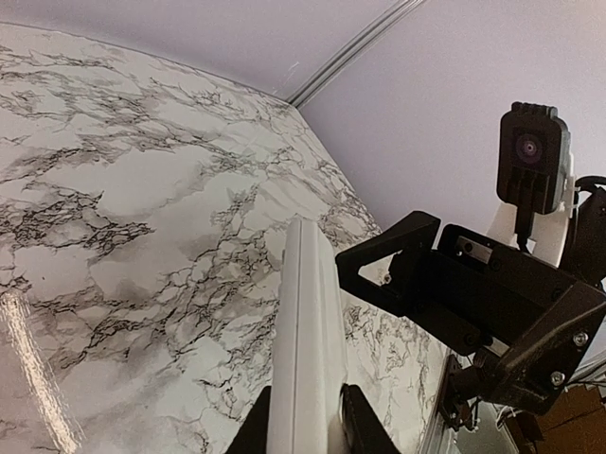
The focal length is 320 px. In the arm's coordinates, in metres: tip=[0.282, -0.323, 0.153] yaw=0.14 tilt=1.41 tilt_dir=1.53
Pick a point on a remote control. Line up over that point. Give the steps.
Remote control: pixel (308, 331)
Where the gripper would land: (151, 444)
Offset right in the picture ≈ -0.018 m (measured parallel to the ground, though from here the point appears right of the landing spot)
Offset up in the picture ≈ 0.011 m
Picture right, in the arm's axes = (cos(yaw), sin(yaw)) = (cos(0.14), sin(0.14)) = (0.990, 0.140)
Picture up, in the arm's axes = (-sin(yaw), cos(yaw)) = (-0.140, 0.990)
Move = offset right × picture right + offset up × picture up = -0.018 × (0.990, 0.140) + 0.011 × (-0.140, 0.990) = (-0.019, 0.008) m
Goal = tip + move = (0.282, -0.323) + (-0.019, 0.008) = (0.263, -0.315) m
Length of the move = √((-0.019)² + 0.008²) = 0.021 m
Already lined up (within 0.02 m)? 0.021 ≥ 0.02, so no
